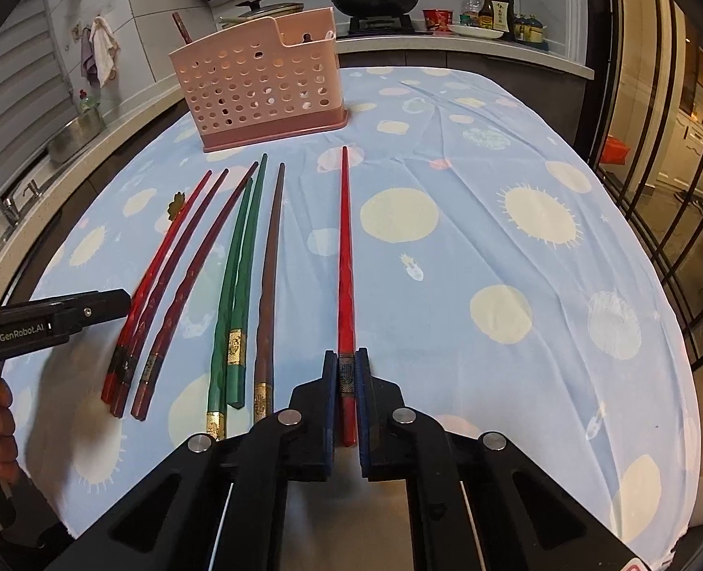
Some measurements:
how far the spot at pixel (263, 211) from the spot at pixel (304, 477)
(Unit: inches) 7.4 in
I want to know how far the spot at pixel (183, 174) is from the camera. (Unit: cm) 28.3 cm
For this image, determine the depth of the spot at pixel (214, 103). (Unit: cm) 26.0 cm
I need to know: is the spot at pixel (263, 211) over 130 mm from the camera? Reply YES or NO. YES
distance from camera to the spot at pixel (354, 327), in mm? 140 mm
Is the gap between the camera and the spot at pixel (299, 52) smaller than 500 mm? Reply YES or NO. YES
